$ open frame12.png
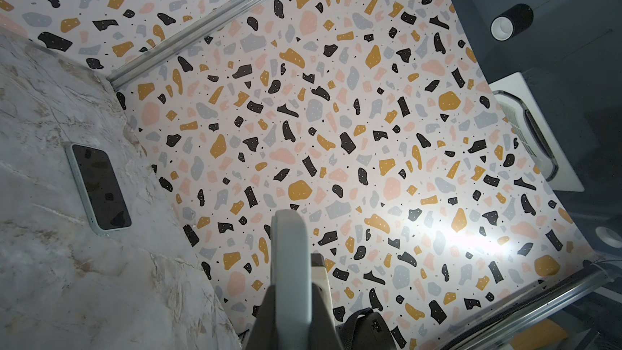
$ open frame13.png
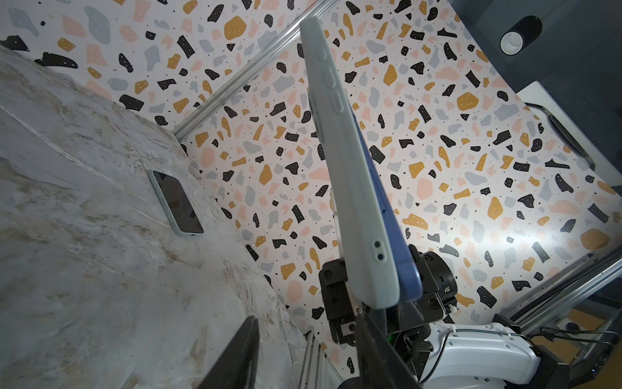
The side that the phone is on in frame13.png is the left.
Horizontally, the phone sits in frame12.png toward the left.
